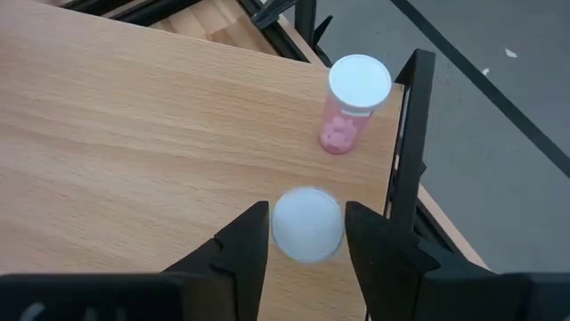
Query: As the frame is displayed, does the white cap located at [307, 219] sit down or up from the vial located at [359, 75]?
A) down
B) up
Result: A)
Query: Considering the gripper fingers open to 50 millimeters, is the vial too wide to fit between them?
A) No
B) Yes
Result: A)
